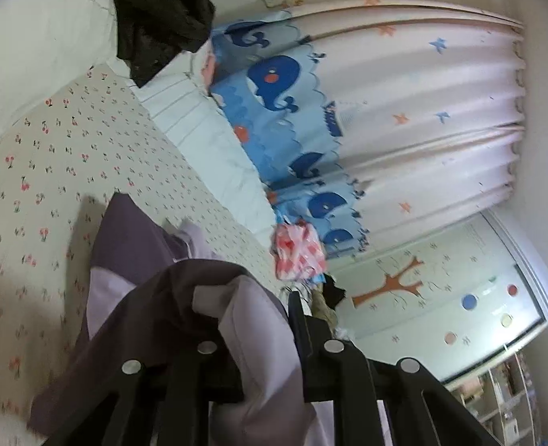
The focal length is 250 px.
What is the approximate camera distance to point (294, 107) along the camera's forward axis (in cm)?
107.2

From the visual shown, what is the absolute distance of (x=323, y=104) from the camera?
1079 millimetres

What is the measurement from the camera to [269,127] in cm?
112.8

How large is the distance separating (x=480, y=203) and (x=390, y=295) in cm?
119.1

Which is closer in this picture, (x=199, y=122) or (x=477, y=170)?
(x=199, y=122)

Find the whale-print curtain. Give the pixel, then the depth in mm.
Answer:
[281,83], 976 mm

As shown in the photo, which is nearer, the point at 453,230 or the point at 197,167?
the point at 197,167

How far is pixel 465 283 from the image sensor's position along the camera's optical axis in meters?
1.54

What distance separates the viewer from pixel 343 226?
164.7 cm

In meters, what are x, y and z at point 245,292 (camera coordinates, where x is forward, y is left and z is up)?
(0.087, 0.010, -0.025)

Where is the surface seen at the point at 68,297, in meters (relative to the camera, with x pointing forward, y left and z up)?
(0.204, 0.239, -0.081)

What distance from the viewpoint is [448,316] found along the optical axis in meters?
1.47

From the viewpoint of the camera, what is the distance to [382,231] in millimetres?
1739

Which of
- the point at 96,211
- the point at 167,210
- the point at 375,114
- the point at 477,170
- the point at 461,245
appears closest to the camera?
the point at 96,211

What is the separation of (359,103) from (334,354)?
1.26m

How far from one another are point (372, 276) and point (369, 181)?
995 mm

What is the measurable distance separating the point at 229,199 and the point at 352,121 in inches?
30.05

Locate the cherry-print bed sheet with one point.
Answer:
[68, 163]

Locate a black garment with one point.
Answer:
(161, 17)

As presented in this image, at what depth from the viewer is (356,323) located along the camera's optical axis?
177.1 centimetres
